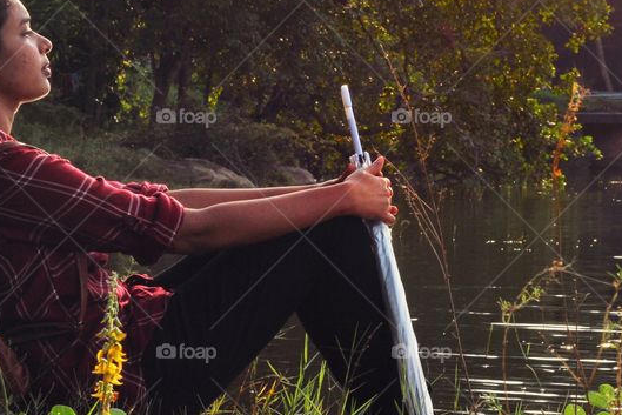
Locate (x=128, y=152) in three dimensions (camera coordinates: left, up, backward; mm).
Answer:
(1805, 550, -16190)

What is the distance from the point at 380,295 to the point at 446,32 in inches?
720

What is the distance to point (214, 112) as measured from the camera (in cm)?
1864

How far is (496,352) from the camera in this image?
9.06 meters

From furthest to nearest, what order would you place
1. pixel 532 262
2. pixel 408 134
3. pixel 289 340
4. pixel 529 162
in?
pixel 529 162, pixel 408 134, pixel 532 262, pixel 289 340

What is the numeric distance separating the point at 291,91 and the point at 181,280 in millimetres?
16110

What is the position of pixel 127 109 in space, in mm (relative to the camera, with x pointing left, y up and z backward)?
(2328, 1242, -20716)

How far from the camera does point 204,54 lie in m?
19.0

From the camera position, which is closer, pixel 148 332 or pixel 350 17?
pixel 148 332

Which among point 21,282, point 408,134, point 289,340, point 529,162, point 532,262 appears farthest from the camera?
point 529,162

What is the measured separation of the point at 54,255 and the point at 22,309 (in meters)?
0.12

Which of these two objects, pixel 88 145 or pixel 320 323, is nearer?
pixel 320 323

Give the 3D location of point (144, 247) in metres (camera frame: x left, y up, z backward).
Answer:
(0.33, -0.08, -3.23)

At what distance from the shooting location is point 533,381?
7.92 m

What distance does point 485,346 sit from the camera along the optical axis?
369 inches

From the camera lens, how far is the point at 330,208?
11.0 ft

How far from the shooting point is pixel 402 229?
1932 cm

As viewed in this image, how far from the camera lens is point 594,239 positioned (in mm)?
17885

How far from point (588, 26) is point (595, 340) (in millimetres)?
14497

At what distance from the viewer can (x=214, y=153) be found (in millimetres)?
17886

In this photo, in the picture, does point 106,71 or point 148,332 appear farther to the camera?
point 106,71

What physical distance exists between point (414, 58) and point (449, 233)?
14.8ft

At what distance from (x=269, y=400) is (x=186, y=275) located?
3.26 ft
